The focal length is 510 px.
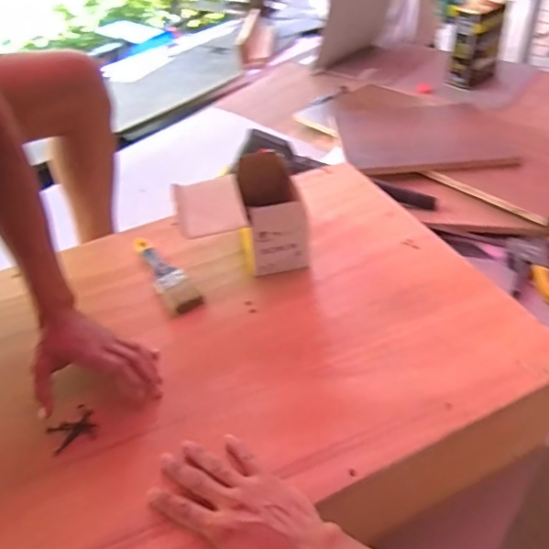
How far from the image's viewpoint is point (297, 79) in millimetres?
1804

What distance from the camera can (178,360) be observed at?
687 millimetres

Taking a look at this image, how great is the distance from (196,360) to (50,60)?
0.48m

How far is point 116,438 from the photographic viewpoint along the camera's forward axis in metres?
0.61

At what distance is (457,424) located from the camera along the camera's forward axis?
62.0 cm

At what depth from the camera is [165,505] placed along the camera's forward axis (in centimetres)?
54.9

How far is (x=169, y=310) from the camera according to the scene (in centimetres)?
74.4

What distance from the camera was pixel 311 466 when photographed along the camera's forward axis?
0.59 m

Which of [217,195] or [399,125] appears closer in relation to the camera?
[217,195]

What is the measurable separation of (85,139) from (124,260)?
0.719 feet

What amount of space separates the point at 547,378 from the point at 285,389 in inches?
12.26

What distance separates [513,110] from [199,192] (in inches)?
45.90

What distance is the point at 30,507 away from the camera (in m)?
0.56

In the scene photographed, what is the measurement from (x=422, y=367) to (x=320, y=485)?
20.1 centimetres

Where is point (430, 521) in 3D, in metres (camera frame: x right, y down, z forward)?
(0.197, 0.311, 0.709)

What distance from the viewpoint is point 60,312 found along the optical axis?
640 millimetres

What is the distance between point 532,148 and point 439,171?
0.22 m

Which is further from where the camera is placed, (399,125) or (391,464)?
(399,125)

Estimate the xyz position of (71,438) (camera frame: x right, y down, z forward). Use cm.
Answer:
(-23.8, 18.9, 61.2)

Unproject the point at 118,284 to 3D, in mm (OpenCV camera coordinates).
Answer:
(-247, 14, 799)

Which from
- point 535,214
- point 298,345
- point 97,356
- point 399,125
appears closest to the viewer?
point 97,356

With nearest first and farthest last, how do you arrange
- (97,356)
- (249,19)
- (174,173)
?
(97,356) → (174,173) → (249,19)

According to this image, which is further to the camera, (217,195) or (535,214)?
(535,214)
